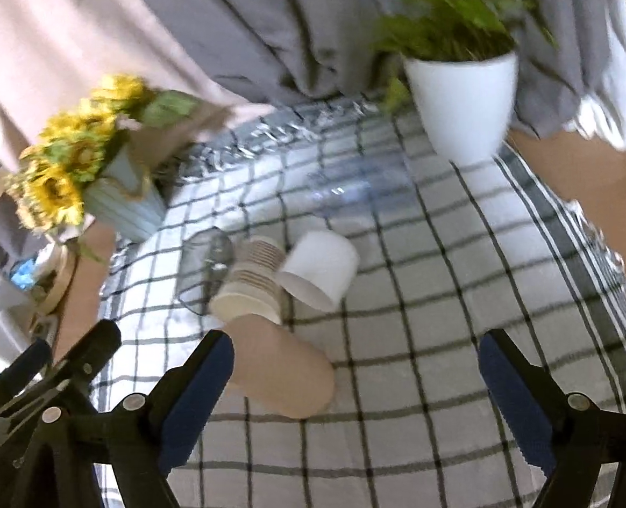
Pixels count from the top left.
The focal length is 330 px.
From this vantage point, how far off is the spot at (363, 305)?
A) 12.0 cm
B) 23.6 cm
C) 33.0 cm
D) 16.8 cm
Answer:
C)
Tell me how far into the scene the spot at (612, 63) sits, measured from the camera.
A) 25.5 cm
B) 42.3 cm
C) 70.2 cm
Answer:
A)
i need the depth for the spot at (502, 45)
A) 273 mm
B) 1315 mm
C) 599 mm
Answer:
A)
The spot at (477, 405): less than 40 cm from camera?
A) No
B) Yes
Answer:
B)
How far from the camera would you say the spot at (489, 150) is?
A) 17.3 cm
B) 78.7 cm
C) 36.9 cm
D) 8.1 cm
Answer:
C)
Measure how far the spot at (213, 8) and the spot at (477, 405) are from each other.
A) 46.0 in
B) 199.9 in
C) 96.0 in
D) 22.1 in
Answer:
D)
